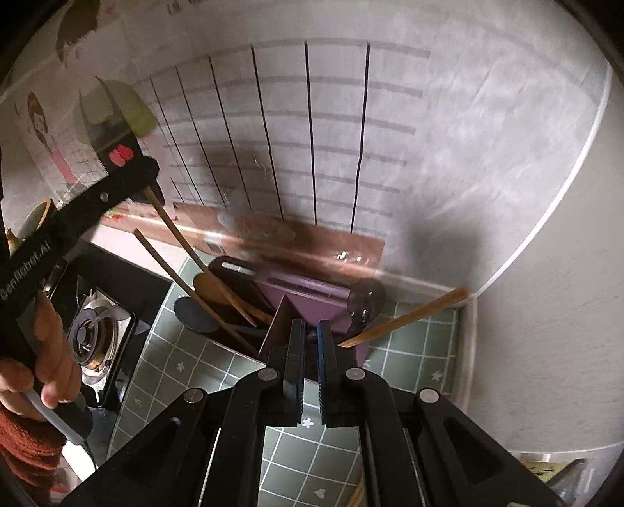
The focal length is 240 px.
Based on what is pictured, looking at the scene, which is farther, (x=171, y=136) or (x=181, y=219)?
(x=181, y=219)

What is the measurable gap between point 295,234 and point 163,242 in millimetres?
311

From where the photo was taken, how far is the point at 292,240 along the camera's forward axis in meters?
0.305

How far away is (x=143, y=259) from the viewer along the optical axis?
40.7 cm

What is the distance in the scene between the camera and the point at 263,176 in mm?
228

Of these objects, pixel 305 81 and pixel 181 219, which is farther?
pixel 181 219

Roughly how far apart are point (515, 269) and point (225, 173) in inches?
13.03

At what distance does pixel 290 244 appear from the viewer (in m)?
0.314

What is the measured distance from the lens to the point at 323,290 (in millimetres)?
237

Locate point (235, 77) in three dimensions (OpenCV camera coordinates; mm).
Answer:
(-59, -147, 139)

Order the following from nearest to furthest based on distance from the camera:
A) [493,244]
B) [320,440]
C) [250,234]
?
[493,244]
[320,440]
[250,234]

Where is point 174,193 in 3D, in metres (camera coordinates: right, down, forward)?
(-0.198, -0.103, 0.295)

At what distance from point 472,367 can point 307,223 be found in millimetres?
265

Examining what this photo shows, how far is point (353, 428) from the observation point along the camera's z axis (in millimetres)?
245

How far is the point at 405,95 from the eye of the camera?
12.1 centimetres

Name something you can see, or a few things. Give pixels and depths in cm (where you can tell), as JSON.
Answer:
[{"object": "purple utensil holder", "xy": [308, 300], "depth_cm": 24.2}, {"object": "chopstick", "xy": [187, 289]}, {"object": "poster-covered wall", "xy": [312, 137], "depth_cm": 17.4}, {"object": "plain white wall", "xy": [546, 273]}, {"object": "gas burner", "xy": [90, 335]}, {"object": "wooden spoon", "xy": [213, 285]}]

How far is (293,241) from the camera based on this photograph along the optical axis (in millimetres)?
306

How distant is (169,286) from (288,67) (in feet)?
1.236
